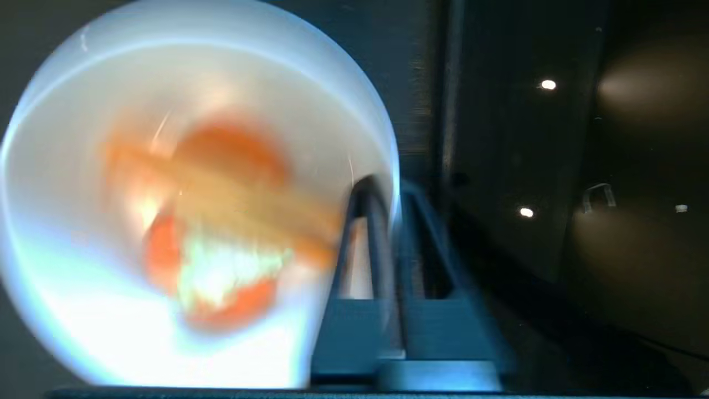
**Question:** Of the point at (313, 15) and the point at (512, 198), which sits deeper in the scene?
**Answer:** point at (512, 198)

**Question:** Is the point at (486, 16) or the point at (477, 225) the nearer one?
**Answer:** point at (486, 16)

**Question:** From where this photo was taken, how far away is the point at (587, 29), in inches? Number only.
**Answer:** 5.3

**Question:** For this image, determine the depth of the point at (662, 128). Answer in inches. Number only.
**Answer:** 5.7

**Question:** What distance is there between the point at (313, 15) and the point at (477, 225), in inches? Number only.
**Answer:** 4.2

**Question:** i need the depth for the point at (414, 25)
Answer in inches. Number only.
**Answer:** 5.0

